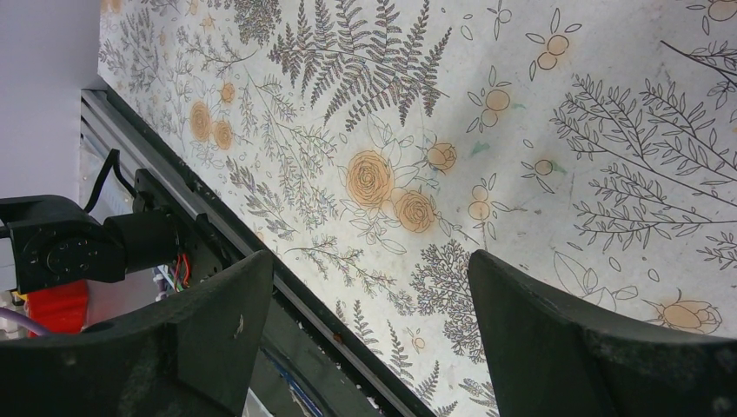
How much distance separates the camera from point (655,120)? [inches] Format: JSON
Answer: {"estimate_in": 6}
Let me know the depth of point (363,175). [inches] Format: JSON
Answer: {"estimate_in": 10}
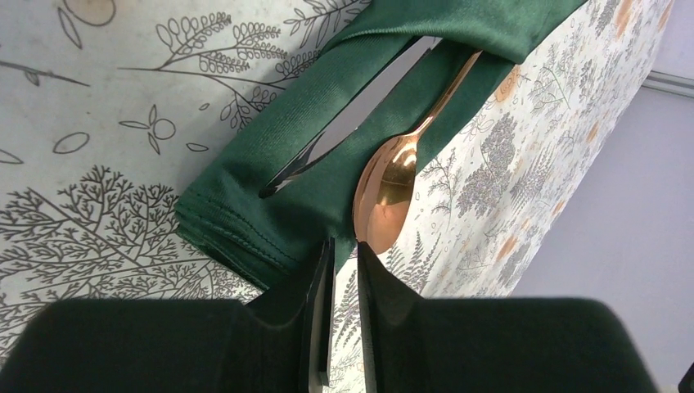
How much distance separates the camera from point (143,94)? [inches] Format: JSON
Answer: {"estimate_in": 3}
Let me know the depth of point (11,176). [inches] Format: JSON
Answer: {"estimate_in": 3}
